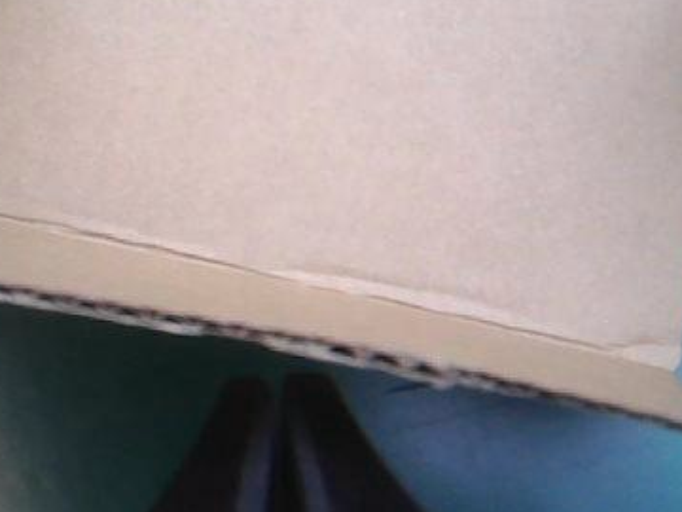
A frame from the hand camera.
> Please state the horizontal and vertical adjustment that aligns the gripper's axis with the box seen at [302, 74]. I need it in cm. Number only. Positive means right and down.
0.7, -2.6
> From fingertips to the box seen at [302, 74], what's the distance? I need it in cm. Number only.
10.1
